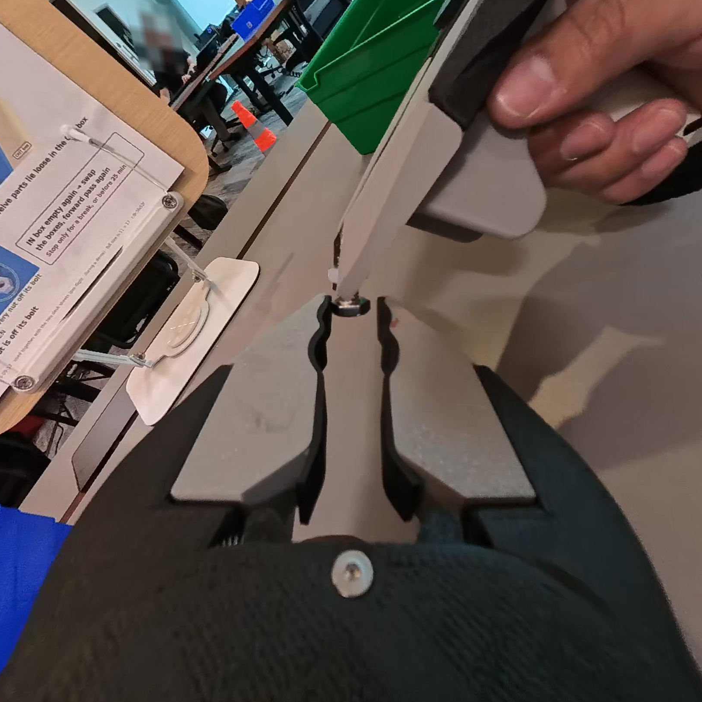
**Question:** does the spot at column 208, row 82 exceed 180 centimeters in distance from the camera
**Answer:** yes

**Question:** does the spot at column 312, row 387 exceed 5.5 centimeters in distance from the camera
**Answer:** yes

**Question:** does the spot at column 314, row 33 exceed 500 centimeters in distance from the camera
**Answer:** no

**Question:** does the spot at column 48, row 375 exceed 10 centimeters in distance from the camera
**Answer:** yes

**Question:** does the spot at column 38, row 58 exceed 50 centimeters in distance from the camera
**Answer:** no

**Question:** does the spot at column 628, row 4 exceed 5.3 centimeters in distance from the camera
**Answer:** yes

